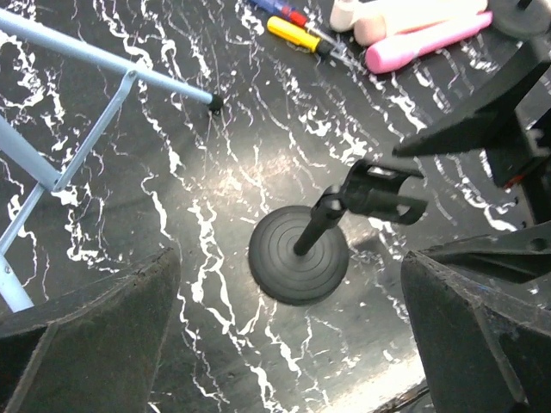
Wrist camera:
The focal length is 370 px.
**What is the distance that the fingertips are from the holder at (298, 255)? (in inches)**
10.5 in.

